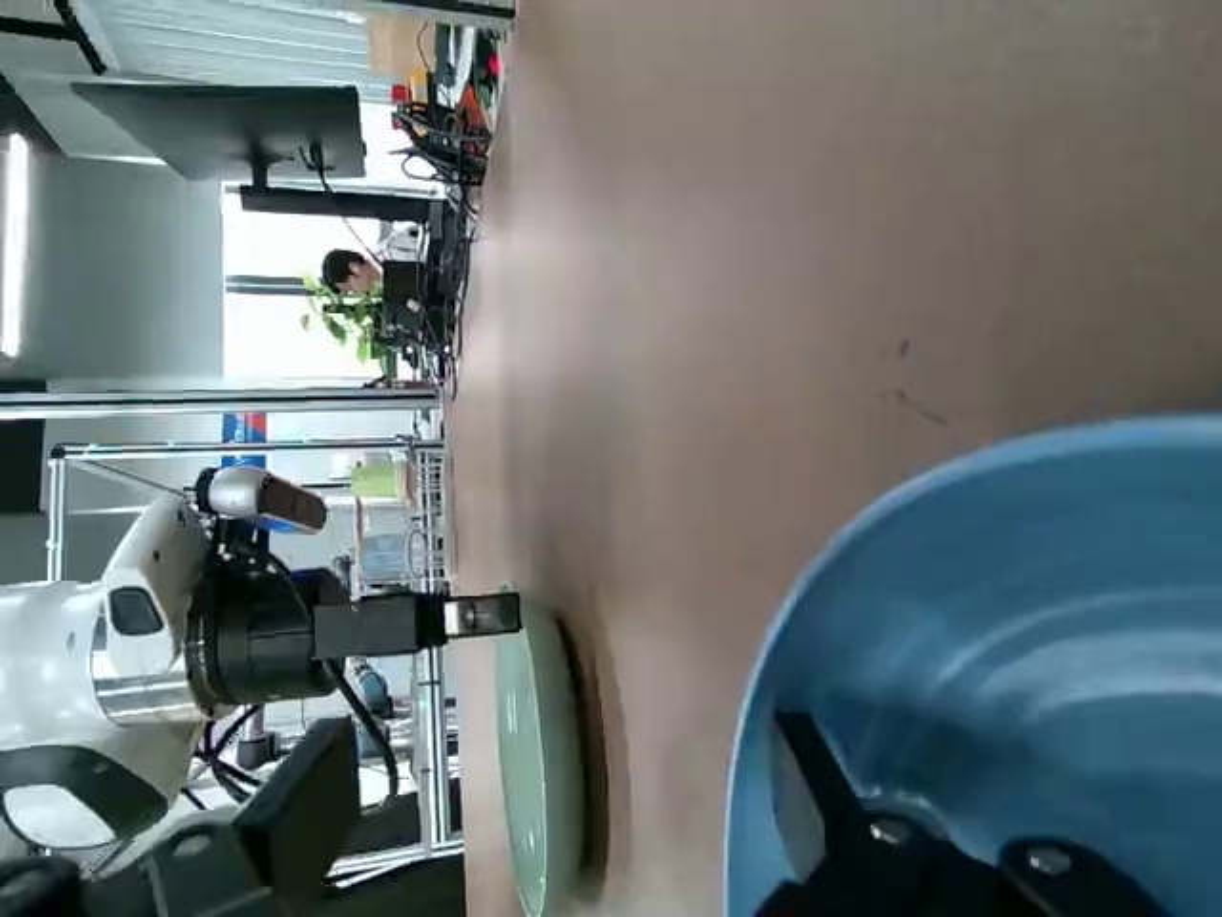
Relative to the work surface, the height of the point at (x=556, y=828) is 2 centimeters.
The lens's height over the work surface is 9 centimeters.
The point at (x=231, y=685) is 19 centimeters above the work surface.
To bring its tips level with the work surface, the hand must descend 6 centimeters.
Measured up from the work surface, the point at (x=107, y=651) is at 25 centimeters.
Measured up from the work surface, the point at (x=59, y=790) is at 27 centimeters.
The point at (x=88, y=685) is 26 centimeters above the work surface.
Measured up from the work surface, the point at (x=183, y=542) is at 21 centimeters.
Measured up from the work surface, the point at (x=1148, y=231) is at 0 centimeters.
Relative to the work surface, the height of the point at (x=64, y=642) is 27 centimeters.
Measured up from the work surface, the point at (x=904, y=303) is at 0 centimeters.
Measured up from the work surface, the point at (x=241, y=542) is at 18 centimeters.
